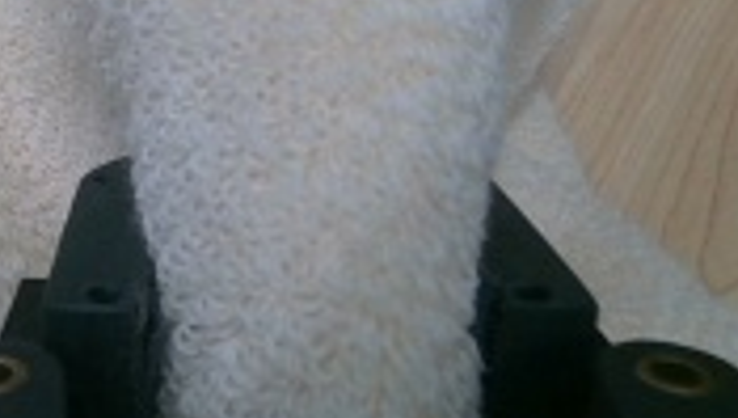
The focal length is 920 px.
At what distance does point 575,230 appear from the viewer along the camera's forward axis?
0.628 feet

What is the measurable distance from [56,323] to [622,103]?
157 mm

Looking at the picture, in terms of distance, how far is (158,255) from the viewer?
0.272 feet

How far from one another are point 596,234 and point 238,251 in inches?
4.88

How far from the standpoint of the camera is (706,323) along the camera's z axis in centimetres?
19.2

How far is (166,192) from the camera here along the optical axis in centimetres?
8.4

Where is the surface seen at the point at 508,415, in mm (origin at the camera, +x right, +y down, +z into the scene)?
(11, 17, 82)

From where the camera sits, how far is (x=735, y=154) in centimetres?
20.8

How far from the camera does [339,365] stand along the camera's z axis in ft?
0.25

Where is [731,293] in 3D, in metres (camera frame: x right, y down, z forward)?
(0.070, 0.016, 0.199)

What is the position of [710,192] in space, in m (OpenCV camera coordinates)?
(0.068, -0.004, 0.204)

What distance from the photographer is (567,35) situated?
0.687ft

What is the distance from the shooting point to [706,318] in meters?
0.19

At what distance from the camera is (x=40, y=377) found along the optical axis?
0.07 metres
